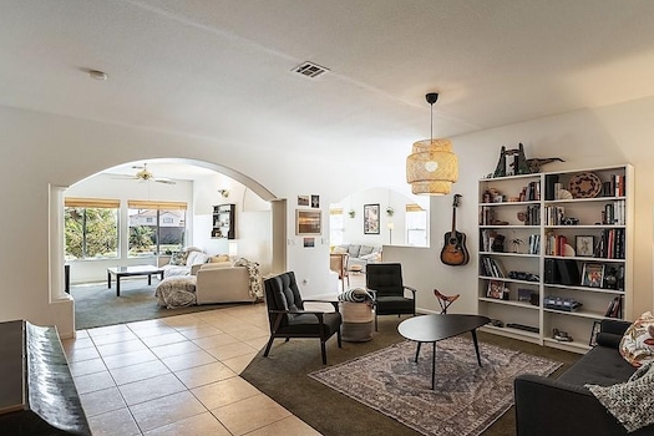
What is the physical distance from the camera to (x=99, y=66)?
10.4 feet

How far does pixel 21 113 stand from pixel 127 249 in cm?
620

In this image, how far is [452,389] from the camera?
123 inches

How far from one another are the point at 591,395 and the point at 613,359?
1.38 metres

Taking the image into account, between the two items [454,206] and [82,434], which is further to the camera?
[454,206]

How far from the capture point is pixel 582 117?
427cm

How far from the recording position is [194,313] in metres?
5.95

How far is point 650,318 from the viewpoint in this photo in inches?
117

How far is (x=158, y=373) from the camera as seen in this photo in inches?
139

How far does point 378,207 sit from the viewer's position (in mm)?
11626

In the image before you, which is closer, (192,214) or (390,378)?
(390,378)

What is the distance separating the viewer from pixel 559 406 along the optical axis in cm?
204

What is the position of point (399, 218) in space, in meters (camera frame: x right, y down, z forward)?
(2.14, 0.03, 11.23)

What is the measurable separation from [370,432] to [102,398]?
7.11ft

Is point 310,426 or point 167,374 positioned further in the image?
point 167,374

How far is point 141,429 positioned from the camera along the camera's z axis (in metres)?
2.55

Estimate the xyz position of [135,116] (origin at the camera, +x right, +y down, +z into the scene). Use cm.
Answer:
(-229, -121, 453)

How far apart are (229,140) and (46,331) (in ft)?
14.7

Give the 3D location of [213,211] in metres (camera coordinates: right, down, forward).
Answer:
(-2.92, -0.17, 9.73)

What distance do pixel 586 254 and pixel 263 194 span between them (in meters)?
4.73

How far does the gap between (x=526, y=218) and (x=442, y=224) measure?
1.17 metres

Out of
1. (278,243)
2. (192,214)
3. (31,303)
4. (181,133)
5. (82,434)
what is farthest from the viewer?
(192,214)

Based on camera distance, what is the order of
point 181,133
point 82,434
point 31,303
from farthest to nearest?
point 181,133 → point 31,303 → point 82,434
